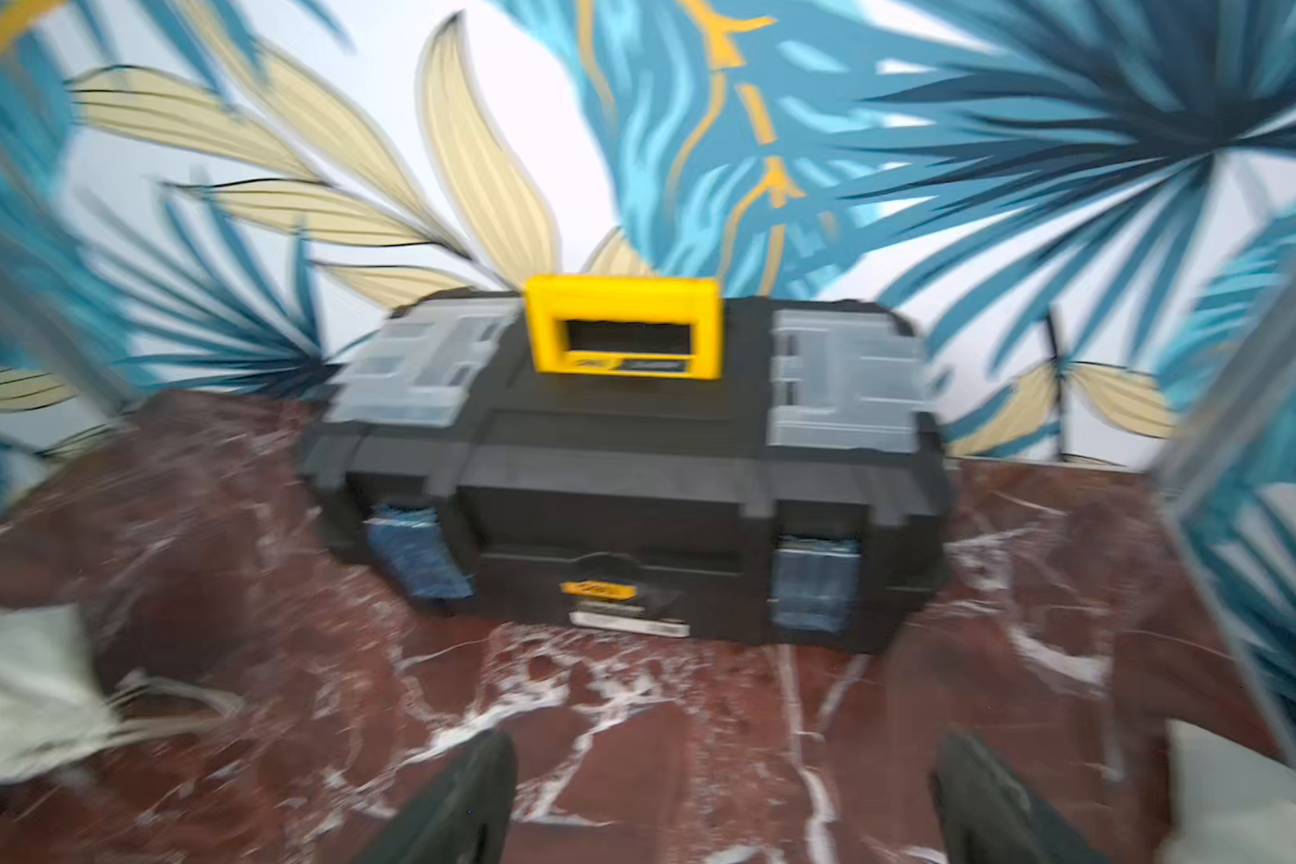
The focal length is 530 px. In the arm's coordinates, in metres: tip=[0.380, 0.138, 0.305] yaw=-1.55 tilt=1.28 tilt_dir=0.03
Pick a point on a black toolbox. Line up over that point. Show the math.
Black toolbox: at (632, 480)
Spot straight below the gripper: below the image
Gap right in the image ≈ -0.056 m
Gap up in the image ≈ 0.176 m
Image right, in the arm's axes = (cos(yaw), sin(yaw)) = (cos(-1.55), sin(-1.55)) = (0.021, -1.000)
Image up, in the arm's axes = (-sin(yaw), cos(yaw)) = (1.000, 0.021)
Move = gap right × image right + gap up × image up = -0.056 × (0.021, -1.000) + 0.176 × (1.000, 0.021) = (0.175, 0.060) m
New position = tip + move = (0.380, 0.138) + (0.175, 0.060) = (0.555, 0.198) m
Length of the move = √(0.175² + 0.060²) = 0.185 m
Lined up before the move (within 0.02 m)? 0.185 ≥ 0.02, so no
